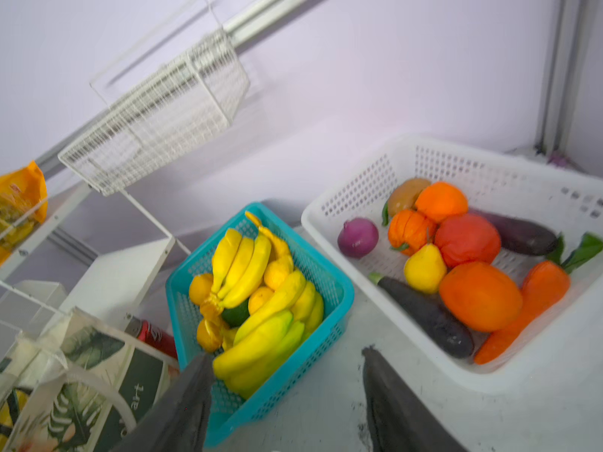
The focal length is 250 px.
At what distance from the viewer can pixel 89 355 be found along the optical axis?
0.327m

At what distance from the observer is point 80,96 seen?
0.448 m

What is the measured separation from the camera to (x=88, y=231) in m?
0.705

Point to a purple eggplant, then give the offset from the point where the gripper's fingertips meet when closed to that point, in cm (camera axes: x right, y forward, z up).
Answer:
(424,313), offset (16.4, 24.4, -5.7)

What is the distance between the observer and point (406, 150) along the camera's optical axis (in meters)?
0.497

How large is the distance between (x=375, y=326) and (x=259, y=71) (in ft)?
1.432

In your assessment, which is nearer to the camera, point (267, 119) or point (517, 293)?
point (517, 293)

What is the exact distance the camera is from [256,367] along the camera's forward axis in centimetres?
35.2

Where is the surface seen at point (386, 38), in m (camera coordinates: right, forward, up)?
(0.131, 0.399, 0.275)

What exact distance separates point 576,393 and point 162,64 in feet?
2.208

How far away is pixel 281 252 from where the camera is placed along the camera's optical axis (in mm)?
471

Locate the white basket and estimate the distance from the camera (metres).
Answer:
[475, 164], 0.403 metres

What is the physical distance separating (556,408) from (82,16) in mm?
777

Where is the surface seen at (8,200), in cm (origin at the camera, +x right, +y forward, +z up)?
(-39.8, 31.5, 3.2)

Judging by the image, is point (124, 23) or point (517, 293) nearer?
point (517, 293)

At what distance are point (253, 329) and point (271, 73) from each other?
15.44 inches

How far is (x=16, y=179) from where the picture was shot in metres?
0.328

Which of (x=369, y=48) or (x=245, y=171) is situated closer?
(x=369, y=48)

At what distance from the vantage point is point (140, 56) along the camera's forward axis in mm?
403
